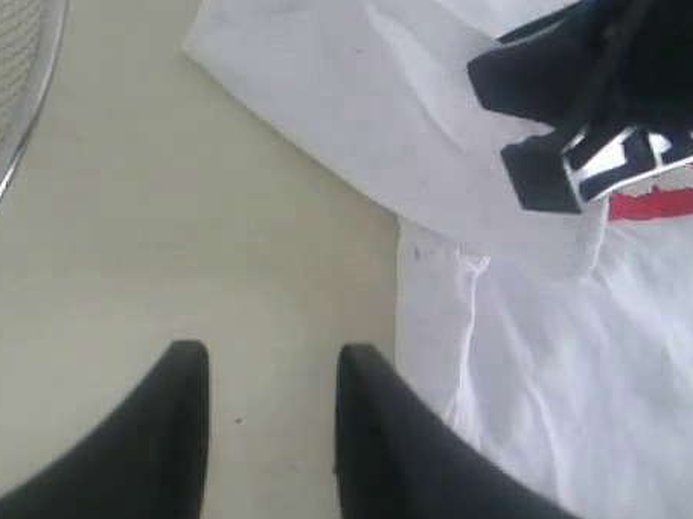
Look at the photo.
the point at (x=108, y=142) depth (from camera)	293mm
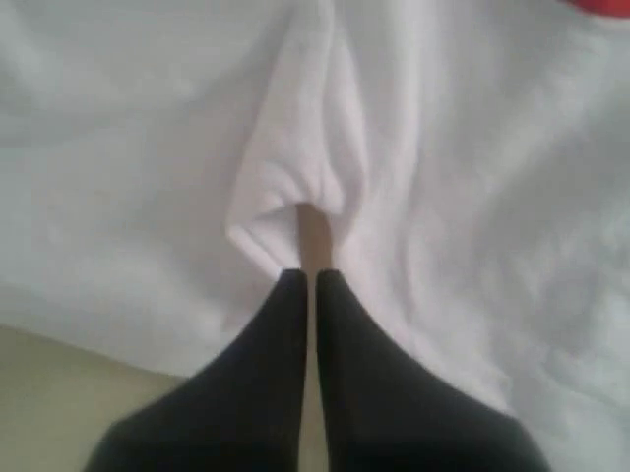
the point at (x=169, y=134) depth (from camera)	139mm
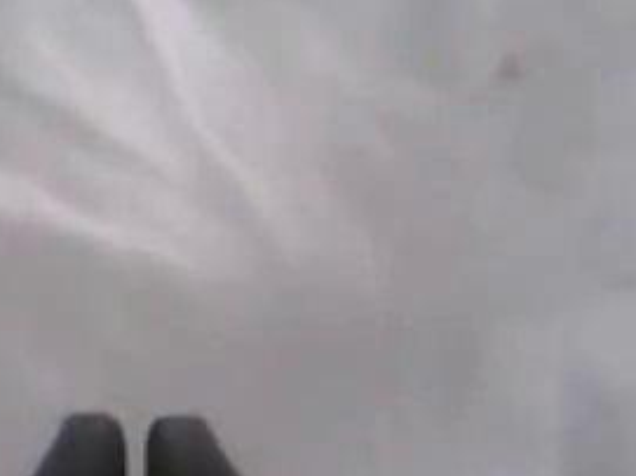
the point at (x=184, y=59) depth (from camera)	176mm
